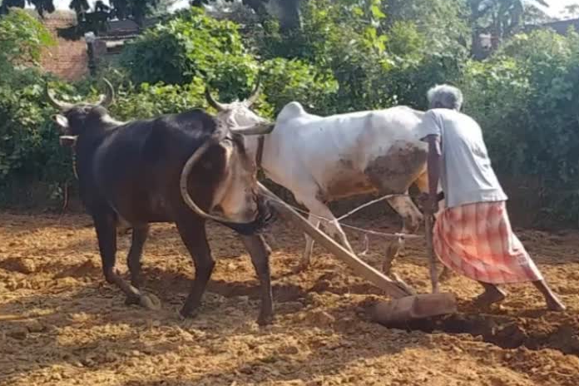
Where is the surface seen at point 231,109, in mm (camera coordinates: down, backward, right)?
(-668, -6328, -462)

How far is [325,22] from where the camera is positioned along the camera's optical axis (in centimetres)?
1396

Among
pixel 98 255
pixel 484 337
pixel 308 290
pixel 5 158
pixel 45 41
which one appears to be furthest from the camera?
pixel 45 41

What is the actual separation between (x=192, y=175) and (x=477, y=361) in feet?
7.65

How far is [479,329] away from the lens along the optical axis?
17.3 ft

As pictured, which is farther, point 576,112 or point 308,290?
point 576,112

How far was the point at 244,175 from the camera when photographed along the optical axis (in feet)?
19.9

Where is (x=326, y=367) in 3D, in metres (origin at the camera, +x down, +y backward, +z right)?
(1.03, -4.69, 0.22)

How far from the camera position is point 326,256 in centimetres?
783

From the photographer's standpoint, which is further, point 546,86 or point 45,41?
point 45,41

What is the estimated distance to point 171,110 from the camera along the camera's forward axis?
10.5m

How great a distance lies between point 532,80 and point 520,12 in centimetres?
2831

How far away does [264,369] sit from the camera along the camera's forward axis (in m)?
4.70

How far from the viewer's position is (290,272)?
288 inches

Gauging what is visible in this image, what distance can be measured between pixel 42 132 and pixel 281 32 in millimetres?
4799

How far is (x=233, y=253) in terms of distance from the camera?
26.9 feet

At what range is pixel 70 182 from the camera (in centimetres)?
1166

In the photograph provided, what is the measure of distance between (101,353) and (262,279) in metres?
1.32

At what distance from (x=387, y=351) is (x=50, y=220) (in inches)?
284

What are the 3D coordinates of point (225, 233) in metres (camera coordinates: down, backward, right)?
(0.47, -9.27, -0.75)

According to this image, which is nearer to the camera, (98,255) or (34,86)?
(98,255)

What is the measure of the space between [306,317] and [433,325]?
93cm

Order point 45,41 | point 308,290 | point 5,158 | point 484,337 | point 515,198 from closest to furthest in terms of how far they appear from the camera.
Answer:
point 484,337, point 308,290, point 515,198, point 5,158, point 45,41
